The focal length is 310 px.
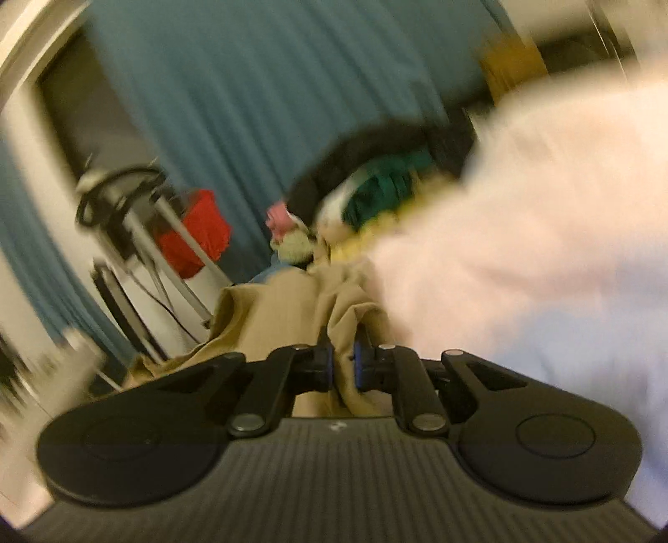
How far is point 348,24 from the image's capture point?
101.4cm

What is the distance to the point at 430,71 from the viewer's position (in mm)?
1126

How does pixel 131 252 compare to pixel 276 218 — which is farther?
pixel 131 252

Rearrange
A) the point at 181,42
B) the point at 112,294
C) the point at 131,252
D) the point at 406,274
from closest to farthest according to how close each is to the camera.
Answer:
the point at 406,274 → the point at 112,294 → the point at 181,42 → the point at 131,252

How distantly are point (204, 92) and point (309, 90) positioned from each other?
0.447 metres

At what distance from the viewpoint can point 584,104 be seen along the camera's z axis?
0.216m

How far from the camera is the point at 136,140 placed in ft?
4.215

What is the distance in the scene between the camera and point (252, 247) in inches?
49.46

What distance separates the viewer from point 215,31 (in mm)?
971

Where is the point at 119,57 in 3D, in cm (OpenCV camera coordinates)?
(-99.9, -92.2, 90.3)

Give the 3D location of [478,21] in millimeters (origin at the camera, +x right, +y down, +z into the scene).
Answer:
(678, -1168, 1070)

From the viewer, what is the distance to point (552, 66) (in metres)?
0.823

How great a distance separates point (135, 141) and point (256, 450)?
175.6 cm

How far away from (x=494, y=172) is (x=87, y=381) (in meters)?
1.799

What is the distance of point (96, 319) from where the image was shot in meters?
1.315

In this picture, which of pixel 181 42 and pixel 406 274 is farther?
pixel 181 42

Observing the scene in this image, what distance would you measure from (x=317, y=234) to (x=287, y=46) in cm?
82.0
